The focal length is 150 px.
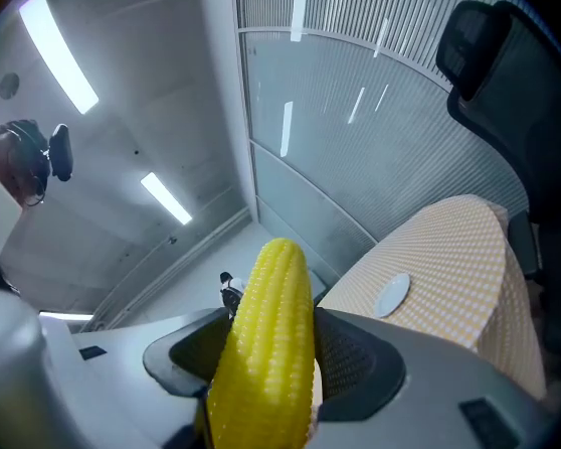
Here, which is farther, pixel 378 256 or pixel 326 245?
pixel 326 245

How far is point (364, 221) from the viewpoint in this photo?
1.17 meters

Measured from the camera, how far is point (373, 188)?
0.93 meters

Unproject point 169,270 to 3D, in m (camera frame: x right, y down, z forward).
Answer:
(-2.303, 0.930, 2.608)

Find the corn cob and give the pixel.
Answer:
[262, 360]

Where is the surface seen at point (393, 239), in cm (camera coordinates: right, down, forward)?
(62.4, 7.1, 74.0)

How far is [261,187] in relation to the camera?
2.24 metres

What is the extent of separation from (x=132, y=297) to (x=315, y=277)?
471.9 centimetres

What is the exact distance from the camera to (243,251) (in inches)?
133.73

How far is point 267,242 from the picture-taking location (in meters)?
3.49

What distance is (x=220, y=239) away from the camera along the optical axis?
347.6 centimetres

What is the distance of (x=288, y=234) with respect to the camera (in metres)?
2.63

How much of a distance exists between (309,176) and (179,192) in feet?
8.60

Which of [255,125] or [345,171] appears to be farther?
[255,125]

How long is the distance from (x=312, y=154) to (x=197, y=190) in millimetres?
2710

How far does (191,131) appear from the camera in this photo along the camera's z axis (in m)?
2.03

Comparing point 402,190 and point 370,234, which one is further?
point 370,234

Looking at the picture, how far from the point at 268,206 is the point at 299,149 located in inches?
54.30
